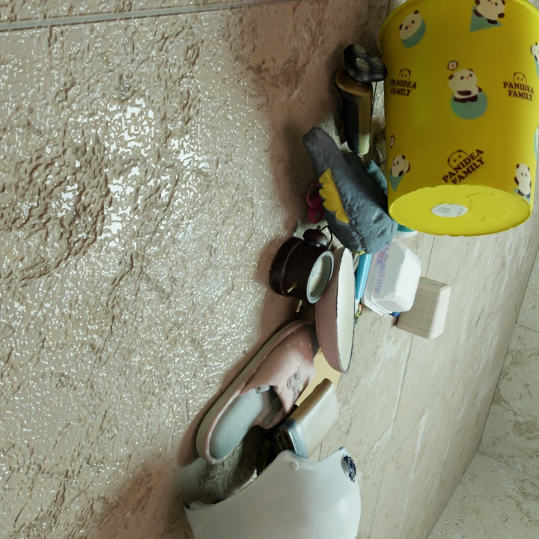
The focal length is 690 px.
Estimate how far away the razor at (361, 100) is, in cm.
91.2
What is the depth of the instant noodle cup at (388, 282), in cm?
126.4
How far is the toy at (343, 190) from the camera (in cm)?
95.7
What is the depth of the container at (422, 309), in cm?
150.7
